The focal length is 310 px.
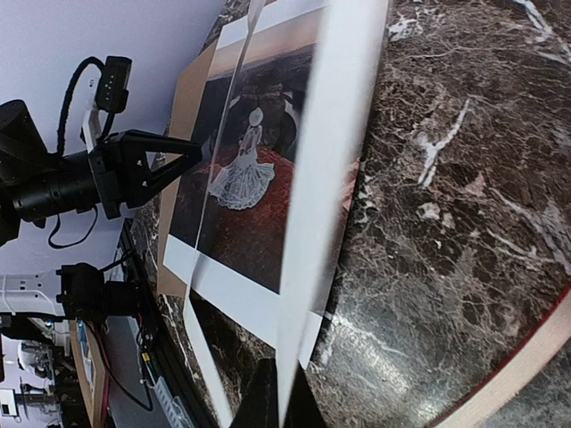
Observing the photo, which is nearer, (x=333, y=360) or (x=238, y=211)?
(x=333, y=360)

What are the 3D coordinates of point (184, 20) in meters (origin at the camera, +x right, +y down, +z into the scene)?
(-0.175, -0.365, 0.478)

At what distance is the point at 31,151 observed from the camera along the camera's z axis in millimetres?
205

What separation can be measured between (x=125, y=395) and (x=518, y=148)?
759mm

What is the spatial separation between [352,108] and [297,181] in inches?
3.11

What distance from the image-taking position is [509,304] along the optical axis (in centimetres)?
13.7

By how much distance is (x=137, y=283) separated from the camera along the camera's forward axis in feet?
1.640

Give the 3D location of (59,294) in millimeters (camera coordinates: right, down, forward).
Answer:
(-331, 122, 373)

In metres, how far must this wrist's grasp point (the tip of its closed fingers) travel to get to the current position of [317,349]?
0.152

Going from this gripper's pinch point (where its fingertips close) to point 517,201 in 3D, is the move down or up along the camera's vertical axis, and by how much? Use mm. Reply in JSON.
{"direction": "up", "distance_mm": 60}

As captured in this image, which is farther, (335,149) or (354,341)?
(335,149)

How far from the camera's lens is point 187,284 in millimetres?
380

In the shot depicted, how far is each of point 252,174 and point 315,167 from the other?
83 mm

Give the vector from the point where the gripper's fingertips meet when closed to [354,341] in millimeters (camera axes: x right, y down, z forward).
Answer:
(57, 41, 115)

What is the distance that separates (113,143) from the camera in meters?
0.238

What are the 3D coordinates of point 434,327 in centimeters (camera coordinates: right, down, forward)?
(10.1, 7.2, 16.8)

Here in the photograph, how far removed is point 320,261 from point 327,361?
3.19 inches

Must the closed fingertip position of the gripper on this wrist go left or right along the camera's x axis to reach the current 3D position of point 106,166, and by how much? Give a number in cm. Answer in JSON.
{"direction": "left", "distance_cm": 14.9}

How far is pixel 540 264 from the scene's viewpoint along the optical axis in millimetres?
128

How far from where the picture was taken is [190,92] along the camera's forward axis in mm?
470

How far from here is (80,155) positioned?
9.74 inches

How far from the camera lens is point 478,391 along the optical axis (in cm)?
12.4

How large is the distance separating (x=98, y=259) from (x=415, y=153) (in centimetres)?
73.0

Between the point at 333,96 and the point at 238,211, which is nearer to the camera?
the point at 333,96

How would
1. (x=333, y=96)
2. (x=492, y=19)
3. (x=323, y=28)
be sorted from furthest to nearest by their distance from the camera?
(x=323, y=28) > (x=333, y=96) > (x=492, y=19)

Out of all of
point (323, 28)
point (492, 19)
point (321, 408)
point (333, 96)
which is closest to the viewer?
point (492, 19)

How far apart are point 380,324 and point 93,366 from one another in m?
0.722
